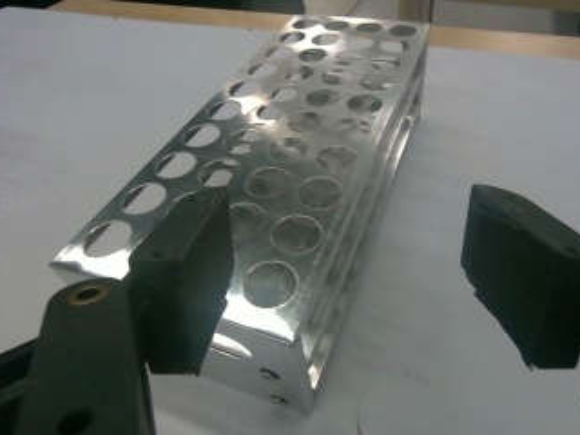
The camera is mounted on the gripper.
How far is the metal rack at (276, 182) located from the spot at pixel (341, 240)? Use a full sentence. Between the metal rack at (276, 182) and the spot at pixel (341, 240), the distance is 4.0 centimetres.
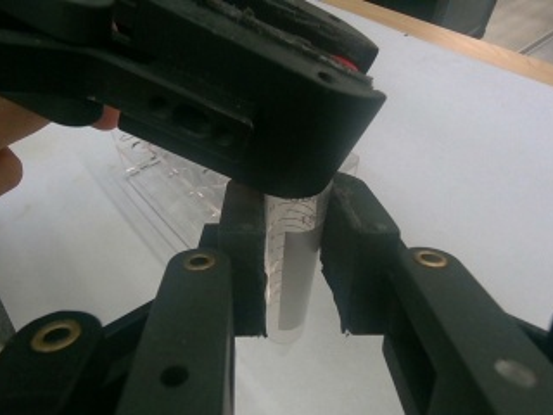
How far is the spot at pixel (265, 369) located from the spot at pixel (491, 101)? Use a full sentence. Between the spot at pixel (265, 369) and the spot at pixel (491, 101), the distance is 33.8 centimetres.
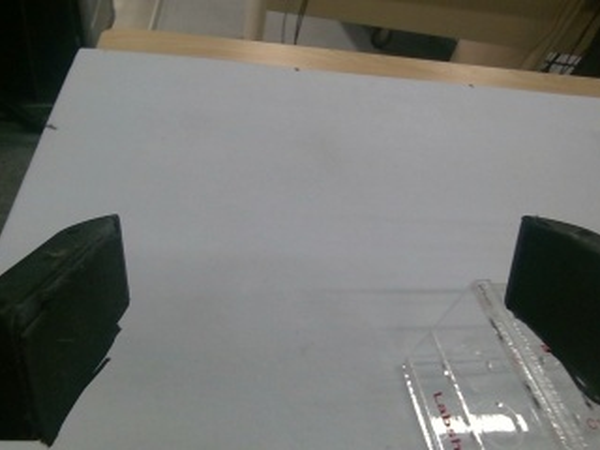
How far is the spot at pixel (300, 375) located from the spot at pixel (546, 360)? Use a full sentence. Between the spot at pixel (300, 375) and the spot at pixel (546, 360), the distance is 10.0 centimetres.
